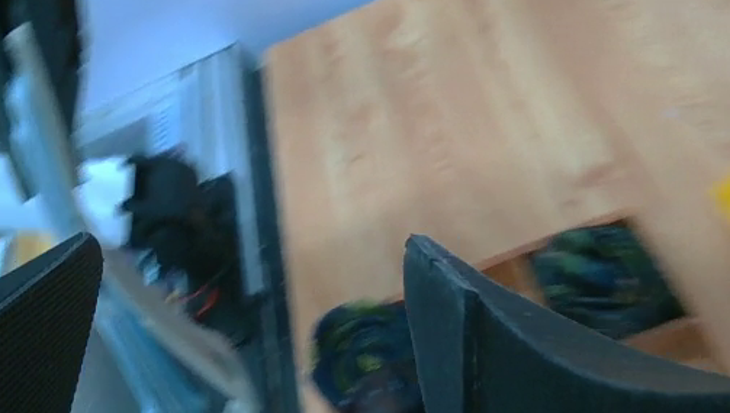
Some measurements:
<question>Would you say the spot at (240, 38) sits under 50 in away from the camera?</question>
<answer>yes</answer>
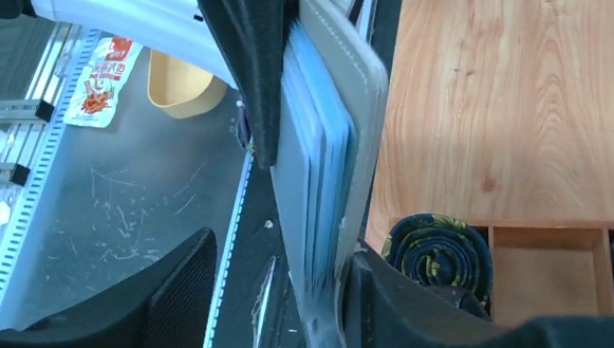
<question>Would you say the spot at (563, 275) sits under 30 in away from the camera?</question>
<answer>yes</answer>
